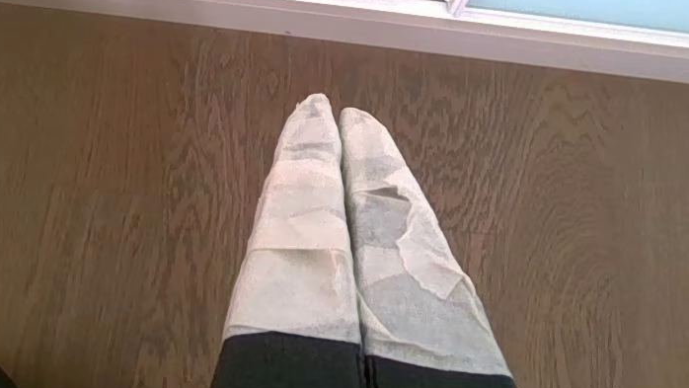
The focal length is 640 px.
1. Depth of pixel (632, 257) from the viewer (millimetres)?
823 mm
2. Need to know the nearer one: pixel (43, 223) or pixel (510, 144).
Pixel (43, 223)
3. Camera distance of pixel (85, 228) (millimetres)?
727 mm
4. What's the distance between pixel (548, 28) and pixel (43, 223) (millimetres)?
648 mm
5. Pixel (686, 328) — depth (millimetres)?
816 mm
